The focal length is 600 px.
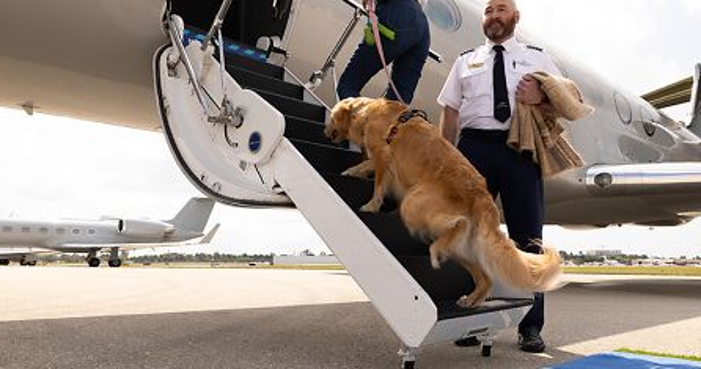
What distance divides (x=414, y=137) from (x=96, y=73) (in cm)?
251

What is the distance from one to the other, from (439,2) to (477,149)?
11.3ft

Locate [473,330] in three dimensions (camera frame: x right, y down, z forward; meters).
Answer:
(0.59, 0.69, 2.83)

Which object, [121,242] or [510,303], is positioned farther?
[121,242]

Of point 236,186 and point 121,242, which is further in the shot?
point 121,242

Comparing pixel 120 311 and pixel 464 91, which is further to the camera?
pixel 120 311

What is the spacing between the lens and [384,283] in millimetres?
2672

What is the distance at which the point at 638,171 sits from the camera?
8215mm

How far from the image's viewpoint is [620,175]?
8257 mm

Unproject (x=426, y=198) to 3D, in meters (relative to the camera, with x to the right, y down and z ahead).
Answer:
(0.36, 0.07, 2.78)

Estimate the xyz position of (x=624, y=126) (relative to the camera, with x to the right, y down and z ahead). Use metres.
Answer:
(4.60, -0.98, 9.95)

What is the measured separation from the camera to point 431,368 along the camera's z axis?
9.71ft

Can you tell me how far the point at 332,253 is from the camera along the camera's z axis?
288cm

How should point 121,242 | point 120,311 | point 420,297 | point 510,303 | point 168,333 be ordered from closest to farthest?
1. point 420,297
2. point 510,303
3. point 168,333
4. point 120,311
5. point 121,242

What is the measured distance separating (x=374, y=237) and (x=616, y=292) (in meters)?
8.40

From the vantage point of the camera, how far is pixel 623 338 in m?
4.03

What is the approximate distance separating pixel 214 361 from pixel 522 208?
1.95 m

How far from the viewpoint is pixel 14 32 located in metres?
3.72

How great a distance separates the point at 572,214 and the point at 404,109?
837 cm

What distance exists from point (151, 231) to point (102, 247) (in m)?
3.79

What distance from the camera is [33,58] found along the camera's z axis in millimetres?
3963

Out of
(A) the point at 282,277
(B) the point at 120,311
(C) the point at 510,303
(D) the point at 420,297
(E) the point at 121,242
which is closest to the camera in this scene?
(D) the point at 420,297

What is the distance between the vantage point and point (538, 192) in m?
3.58
